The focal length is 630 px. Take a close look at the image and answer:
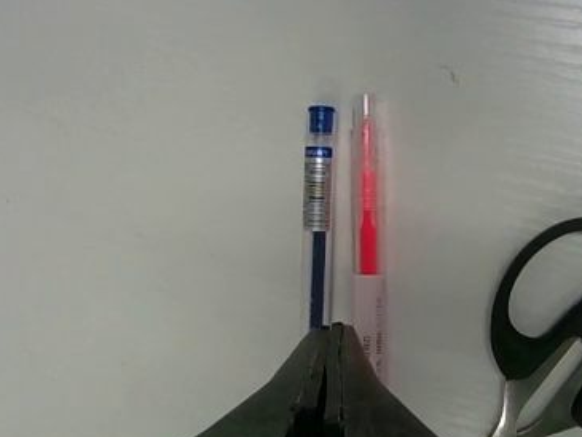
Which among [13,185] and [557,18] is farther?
[13,185]

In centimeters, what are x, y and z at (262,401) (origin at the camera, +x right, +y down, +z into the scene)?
(-0.4, 2.8, 9.7)

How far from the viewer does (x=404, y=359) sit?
0.189 m

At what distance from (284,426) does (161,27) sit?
0.162 m

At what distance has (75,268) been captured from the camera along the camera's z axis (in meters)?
0.234

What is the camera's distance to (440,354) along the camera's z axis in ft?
0.606

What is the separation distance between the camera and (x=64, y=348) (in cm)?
23.9

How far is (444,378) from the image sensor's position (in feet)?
0.607

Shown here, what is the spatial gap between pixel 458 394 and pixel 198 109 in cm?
12.2

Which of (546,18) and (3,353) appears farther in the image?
(3,353)

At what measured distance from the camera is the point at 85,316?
234 millimetres

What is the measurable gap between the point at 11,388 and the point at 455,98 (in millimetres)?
198

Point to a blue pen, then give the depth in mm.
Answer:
[316, 214], 196 mm

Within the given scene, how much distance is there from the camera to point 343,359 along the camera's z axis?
11.7 centimetres

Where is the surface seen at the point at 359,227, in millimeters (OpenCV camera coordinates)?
(21, 3, 189)

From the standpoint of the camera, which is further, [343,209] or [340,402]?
[343,209]

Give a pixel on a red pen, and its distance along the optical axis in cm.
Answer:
(367, 200), 18.8 cm

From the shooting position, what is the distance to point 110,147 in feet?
0.736

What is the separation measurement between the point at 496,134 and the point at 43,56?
15.8 cm
